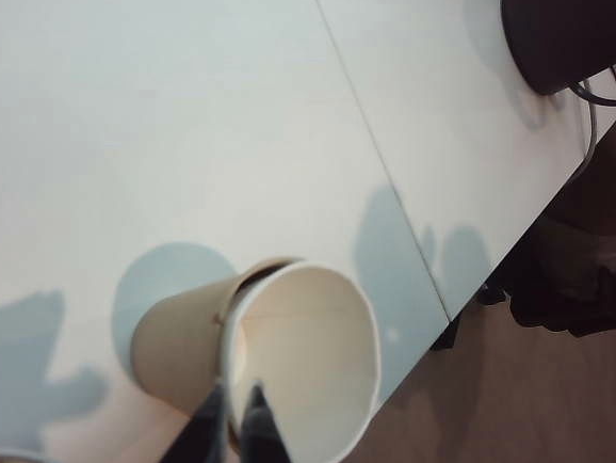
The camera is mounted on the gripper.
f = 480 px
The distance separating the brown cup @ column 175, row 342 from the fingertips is 11.0 centimetres.
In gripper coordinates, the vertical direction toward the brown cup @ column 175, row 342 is down.
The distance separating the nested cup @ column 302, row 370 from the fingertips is 12.5 centimetres.
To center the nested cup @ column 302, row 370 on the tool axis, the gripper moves 1.6 centimetres to the right and 8.7 centimetres down.
